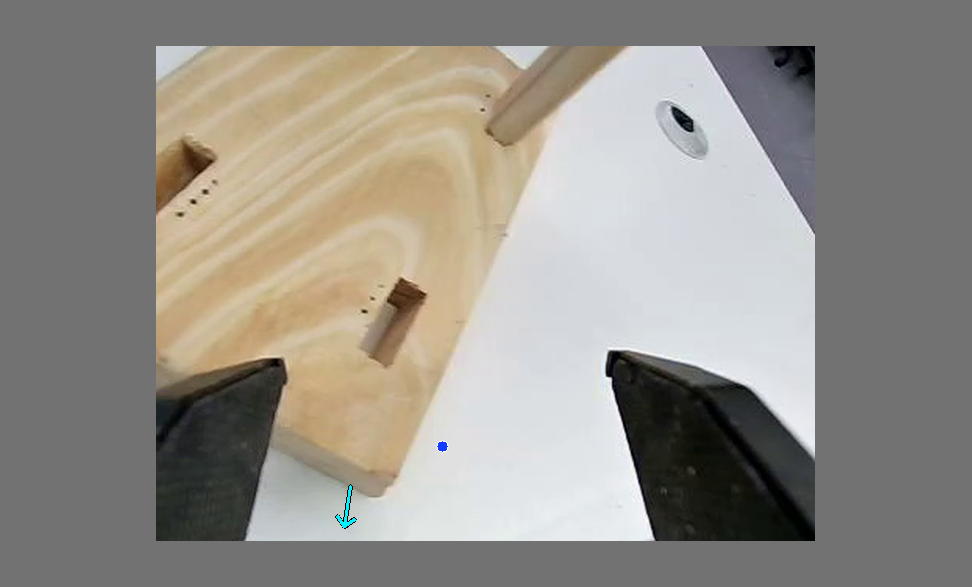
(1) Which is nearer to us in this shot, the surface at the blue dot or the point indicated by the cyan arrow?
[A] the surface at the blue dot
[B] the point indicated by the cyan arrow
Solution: B
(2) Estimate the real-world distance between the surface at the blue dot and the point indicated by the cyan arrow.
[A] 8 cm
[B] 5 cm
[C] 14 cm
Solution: B
